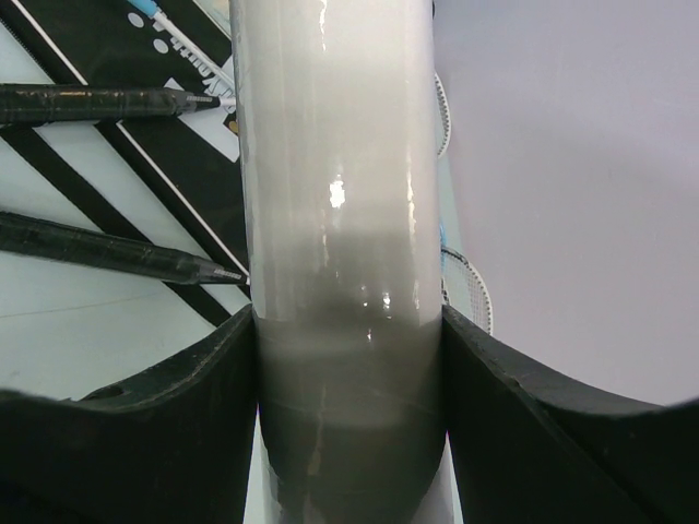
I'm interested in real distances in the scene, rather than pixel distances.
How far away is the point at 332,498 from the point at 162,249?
0.27 m

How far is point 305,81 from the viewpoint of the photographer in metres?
0.10

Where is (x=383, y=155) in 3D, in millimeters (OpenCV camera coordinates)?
(7, -27, 106)

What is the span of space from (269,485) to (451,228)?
0.60 m

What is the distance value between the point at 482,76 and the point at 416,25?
62.5 centimetres

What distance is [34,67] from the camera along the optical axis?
0.29 meters

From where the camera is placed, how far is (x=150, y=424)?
0.06 meters

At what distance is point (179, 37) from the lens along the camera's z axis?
35.4 cm

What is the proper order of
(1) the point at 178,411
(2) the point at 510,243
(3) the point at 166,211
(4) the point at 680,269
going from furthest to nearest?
(2) the point at 510,243
(4) the point at 680,269
(3) the point at 166,211
(1) the point at 178,411

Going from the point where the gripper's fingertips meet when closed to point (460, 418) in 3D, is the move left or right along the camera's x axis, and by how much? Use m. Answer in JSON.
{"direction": "right", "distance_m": 0.028}

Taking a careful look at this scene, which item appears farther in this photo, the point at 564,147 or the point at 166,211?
the point at 564,147

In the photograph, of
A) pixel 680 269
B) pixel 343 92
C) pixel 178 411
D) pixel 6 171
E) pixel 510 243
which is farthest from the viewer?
pixel 510 243

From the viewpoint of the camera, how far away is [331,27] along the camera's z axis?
102 mm

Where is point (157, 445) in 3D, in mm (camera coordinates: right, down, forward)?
(-29, 27, 62)

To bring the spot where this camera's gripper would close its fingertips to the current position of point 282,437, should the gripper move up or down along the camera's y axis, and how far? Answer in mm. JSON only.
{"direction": "down", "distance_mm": 29}

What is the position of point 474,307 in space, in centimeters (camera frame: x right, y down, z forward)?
(19.4, 6.9, 68.8)

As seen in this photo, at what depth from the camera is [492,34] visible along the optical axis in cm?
64.7

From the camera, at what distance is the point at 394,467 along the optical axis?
11.0 cm

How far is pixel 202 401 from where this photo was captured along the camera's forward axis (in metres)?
0.08

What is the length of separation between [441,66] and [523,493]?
74.6cm

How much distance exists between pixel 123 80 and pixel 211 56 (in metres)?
0.09

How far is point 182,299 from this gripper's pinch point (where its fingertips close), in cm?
24.9

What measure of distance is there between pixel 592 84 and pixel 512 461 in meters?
0.63

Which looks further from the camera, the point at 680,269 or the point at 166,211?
the point at 680,269

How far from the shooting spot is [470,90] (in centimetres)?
67.8

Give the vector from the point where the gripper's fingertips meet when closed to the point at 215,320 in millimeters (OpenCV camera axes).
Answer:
(-120, 32, 223)

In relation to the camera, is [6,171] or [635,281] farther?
[635,281]
